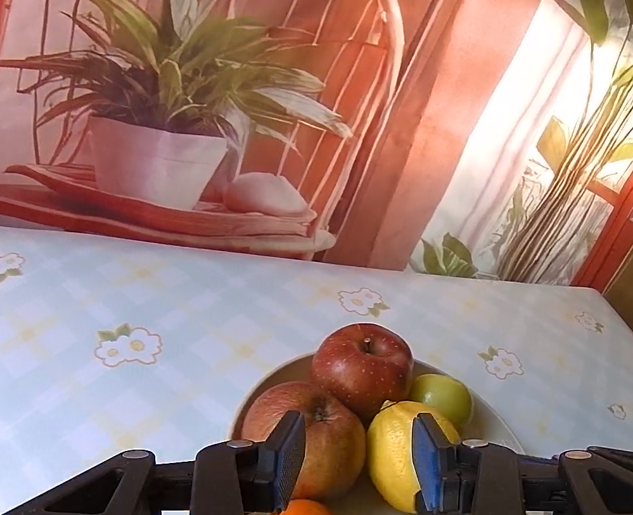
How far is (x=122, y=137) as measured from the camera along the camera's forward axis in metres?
0.422

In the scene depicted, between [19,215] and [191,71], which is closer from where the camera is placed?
[191,71]

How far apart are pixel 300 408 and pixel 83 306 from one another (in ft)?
0.615

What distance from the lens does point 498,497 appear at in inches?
2.82

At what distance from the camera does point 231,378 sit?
29.8 cm

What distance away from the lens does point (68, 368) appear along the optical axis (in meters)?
0.263

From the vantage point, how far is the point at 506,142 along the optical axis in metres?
0.513

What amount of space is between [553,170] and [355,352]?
43.1 cm

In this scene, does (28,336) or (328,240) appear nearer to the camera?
(28,336)

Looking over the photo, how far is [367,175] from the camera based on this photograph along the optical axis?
19.88 inches

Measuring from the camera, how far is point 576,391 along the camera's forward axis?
386 millimetres

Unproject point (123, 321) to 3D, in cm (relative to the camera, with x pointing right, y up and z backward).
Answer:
(-13.4, -4.1, -30.9)

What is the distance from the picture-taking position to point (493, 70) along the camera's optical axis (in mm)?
449

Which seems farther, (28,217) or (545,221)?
(545,221)

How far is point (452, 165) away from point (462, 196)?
0.163 ft

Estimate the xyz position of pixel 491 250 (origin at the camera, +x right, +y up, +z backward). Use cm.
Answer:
(23.6, 1.3, -61.3)

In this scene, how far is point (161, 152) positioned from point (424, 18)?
0.279 m
